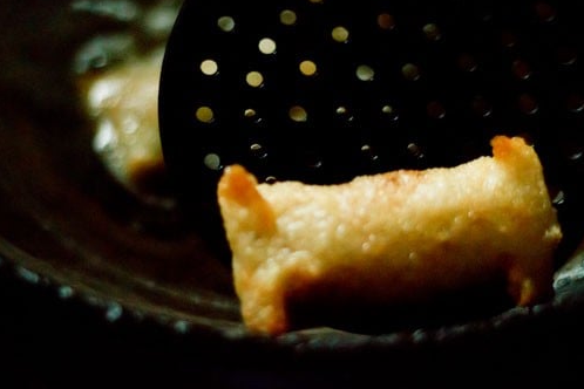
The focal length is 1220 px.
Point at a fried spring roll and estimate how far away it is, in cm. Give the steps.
Location: (392, 234)
Endpoints: (232, 251), (556, 218)
Apparent size = √((556 − 232)² + (251 − 218)²) = 326 px
Physical size ≈ 8.0 cm
Depth = focal length × physical size / apparent size = 1220 × 8.0 / 326 = 29.9 cm
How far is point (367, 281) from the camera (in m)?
0.297
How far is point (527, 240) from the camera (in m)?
0.302
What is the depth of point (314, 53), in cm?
35.2
